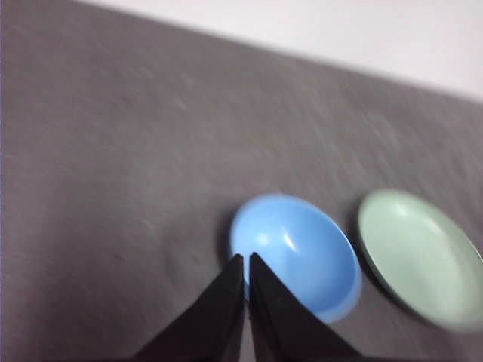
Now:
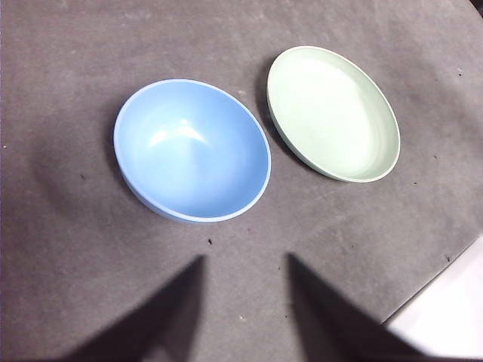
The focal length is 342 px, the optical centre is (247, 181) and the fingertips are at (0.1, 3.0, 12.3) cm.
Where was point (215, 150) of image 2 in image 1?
[306, 261]
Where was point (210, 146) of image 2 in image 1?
[302, 257]
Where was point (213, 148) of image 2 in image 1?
[305, 260]
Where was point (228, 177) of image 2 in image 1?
[313, 284]
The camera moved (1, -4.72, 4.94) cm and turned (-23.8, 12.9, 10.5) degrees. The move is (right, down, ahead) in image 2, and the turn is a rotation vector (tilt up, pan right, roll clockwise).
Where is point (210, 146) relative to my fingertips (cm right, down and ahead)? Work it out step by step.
Match in image 1: (302, 257)
Lens distortion: small
Corrected for the turn = (302, 257) rotated by (23.8, -12.9, -10.5) degrees = (223, 109)
Disparity in y = 109 - 146 = -37 px
Pixels from centre = 109 - 181 = -72 px
Depth = (focal length × move down - pixels from centre × move ahead) / disparity = (342 × (-4.72) - (-72) × 4.94) / (-37) = (-1614.24 - (-355.68)) / (-37) = -1258.56 / (-37) = 34.0 cm
Right of the camera = (x - centre x) × depth / focal length = (210 - 247) × 34.0 / 342 = -3.7 cm
Down from the camera = (y - centre y) × depth / focal length = (146 - 181) × 34.0 / 342 = -3.5 cm
Offset = (right, down, depth) - fingertips = (-3.7, -3.5, 34.0) - (0.1, 3.0, 12.3) = (-3.8, -6.5, 21.7) cm
Between the fingers? no
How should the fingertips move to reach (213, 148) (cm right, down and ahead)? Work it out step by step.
Match in image 1: (305, 260)
Lens distortion: small
Corrected for the turn = (305, 260) rotated by (23.8, -12.9, -10.5) degrees = (227, 111)
Disparity in y = 111 - 148 = -37 px
Pixels from centre = 111 - 181 = -70 px
Depth = (focal length × move down - pixels from centre × move ahead) / disparity = (342 × (-4.72) - (-70) × 4.94) / (-37) = (-1614.24 - (-345.8)) / (-37) = -1268.44 / (-37) = 34.3 cm
Right of the camera = (x - centre x) × depth / focal length = (213 - 247) × 34.3 / 342 = -3.4 cm
Down from the camera = (y - centre y) × depth / focal length = (148 - 181) × 34.3 / 342 = -3.3 cm
Offset = (right, down, depth) - fingertips = (-3.4, -3.3, 34.3) - (0.1, 3.0, 12.3) = (-3.5, -6.3, 22.0) cm
Between the fingers? no
